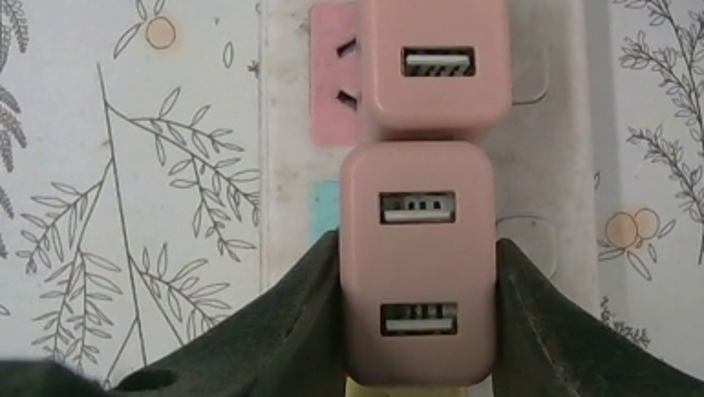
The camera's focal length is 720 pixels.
**Question:** Width of the pink USB plug at column 416, row 198 please.
**Answer:** My estimate is 2.5 centimeters.

**Question:** Tell me the distance between the camera and the pink USB plug at column 416, row 198.
**Answer:** Close to 11.6 centimeters.

**Question:** Determine the length of the pink USB plug at column 416, row 198.
**Answer:** Roughly 3.9 centimeters at its longest.

